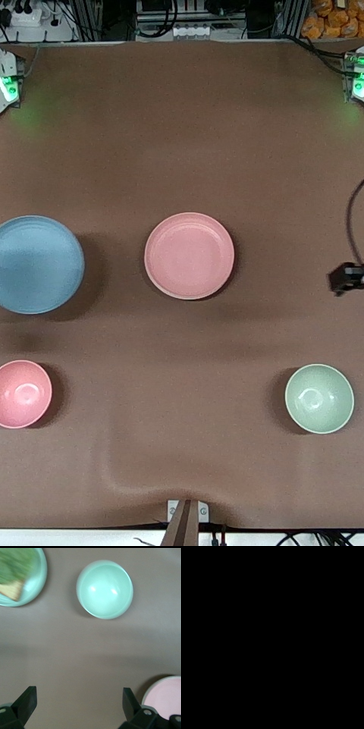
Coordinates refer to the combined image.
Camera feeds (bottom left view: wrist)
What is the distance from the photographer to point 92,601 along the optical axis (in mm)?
400

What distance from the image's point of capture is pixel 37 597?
0.405 metres

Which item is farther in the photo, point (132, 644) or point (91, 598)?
point (132, 644)

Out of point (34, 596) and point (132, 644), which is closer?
point (34, 596)

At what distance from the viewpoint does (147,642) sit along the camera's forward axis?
442mm

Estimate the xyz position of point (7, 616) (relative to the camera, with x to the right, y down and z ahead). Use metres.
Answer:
(-0.234, -0.062, 0.408)

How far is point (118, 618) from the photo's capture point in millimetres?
427

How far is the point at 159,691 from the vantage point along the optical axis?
0.450m

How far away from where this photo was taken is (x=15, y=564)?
1.189 ft

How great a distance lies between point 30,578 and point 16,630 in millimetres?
150

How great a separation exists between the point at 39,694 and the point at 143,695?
0.329 m

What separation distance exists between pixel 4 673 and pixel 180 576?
1.924 feet

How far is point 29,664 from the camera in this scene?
430 mm

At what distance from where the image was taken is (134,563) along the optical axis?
40.8 cm

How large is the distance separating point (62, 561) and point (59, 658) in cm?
27.0

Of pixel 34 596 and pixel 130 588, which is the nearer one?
pixel 130 588

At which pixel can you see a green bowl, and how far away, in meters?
(104, 589), 0.402 meters

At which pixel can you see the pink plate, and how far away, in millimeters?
(174, 699), 459 millimeters

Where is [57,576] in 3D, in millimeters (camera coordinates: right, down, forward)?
(-90, -171, 401)
